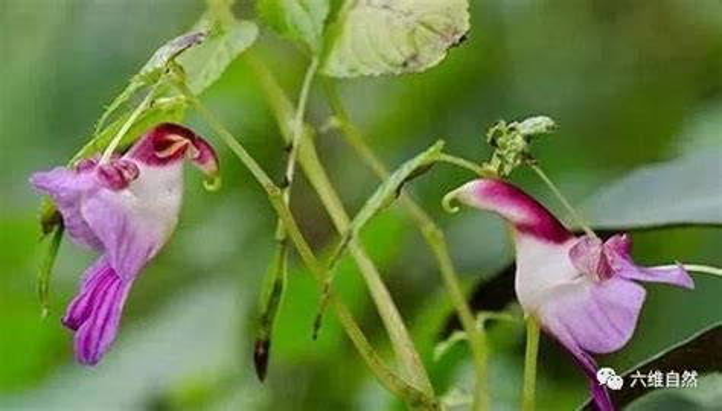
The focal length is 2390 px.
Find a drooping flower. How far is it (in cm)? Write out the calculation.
Location: (122, 221)
Endpoints: (76, 358), (165, 124)
Size in pixels = √((165 - 76)² + (358 - 124)²) = 250 px
Actual size ≈ 4.7 cm
Depth = focal length × actual size / size in pixels = 2390 × 4.7 / 250 = 44.9 cm
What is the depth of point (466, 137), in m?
0.627
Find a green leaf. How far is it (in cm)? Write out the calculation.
Location: (389, 192)
Endpoints: (331, 264), (439, 142)
Size in pixels = √((439 - 331)² + (264 - 142)²) = 163 px
Actual size ≈ 3.1 cm
Depth = focal length × actual size / size in pixels = 2390 × 3.1 / 163 = 45.5 cm
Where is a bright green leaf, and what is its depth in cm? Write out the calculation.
Location: (153, 70)
Endpoints: (95, 133), (204, 31)
Size in pixels = √((204 - 95)² + (133 - 31)²) = 149 px
Actual size ≈ 2.8 cm
Depth = focal length × actual size / size in pixels = 2390 × 2.8 / 149 = 44.9 cm
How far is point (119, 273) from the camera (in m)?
0.451
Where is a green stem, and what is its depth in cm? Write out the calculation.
Location: (341, 227)
Endpoints: (250, 57), (430, 395)
Size in pixels = √((430 - 250)² + (395 - 57)²) = 383 px
Actual size ≈ 8.1 cm
Depth = focal length × actual size / size in pixels = 2390 × 8.1 / 383 = 50.5 cm
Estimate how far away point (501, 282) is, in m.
0.537
